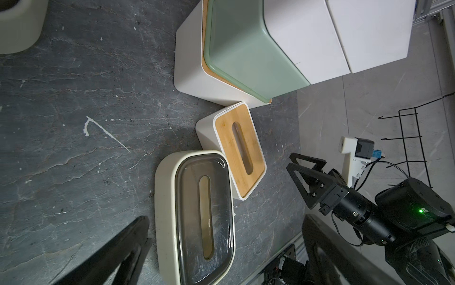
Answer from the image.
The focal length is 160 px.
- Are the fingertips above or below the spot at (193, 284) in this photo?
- above
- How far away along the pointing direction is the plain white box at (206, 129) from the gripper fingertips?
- 22 centimetres
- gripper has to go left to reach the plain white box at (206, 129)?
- yes
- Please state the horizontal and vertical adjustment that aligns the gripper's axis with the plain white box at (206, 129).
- left: 4 centimetres and down: 4 centimetres
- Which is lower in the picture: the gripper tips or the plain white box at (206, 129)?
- the gripper tips
